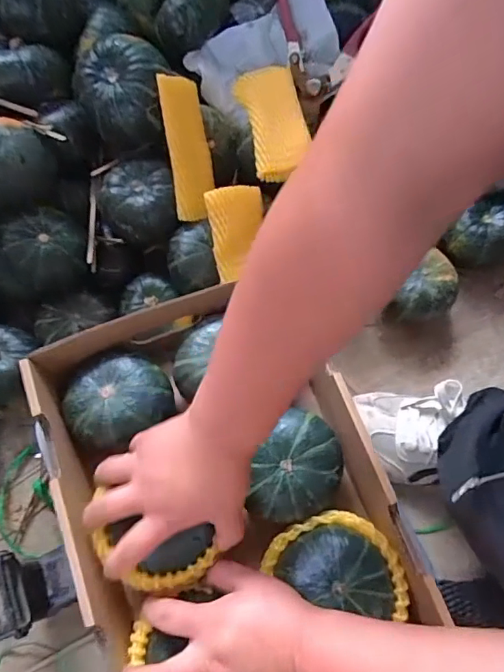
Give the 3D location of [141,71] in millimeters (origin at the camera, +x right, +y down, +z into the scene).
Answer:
(-116, -272, 536)

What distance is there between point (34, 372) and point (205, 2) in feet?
1.58

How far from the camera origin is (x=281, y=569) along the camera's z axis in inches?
14.44

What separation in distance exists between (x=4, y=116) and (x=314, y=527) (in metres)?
0.53

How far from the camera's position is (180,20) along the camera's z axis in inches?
23.15

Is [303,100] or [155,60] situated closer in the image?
[155,60]

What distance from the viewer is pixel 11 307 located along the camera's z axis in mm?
590

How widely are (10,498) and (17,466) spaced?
3.8 centimetres

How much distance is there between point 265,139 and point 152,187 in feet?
0.44

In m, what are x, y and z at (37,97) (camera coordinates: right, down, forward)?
(-0.243, -0.264, 0.572)

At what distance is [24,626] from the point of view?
382 millimetres

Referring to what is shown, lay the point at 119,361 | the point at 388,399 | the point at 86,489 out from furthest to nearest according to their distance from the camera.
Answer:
the point at 388,399 → the point at 119,361 → the point at 86,489

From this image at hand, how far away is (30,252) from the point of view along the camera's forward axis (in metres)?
0.52

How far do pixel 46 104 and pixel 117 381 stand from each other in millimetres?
358

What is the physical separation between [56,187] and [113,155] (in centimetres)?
8.0

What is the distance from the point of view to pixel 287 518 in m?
0.39

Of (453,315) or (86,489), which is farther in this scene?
(453,315)

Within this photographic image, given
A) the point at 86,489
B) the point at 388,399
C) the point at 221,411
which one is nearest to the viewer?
the point at 221,411

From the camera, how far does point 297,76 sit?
2.044ft

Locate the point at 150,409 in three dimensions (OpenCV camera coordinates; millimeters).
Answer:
(-91, 68, 418)

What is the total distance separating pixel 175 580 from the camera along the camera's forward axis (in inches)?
13.86

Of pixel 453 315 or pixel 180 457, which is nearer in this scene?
pixel 180 457

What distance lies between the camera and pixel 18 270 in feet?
1.78
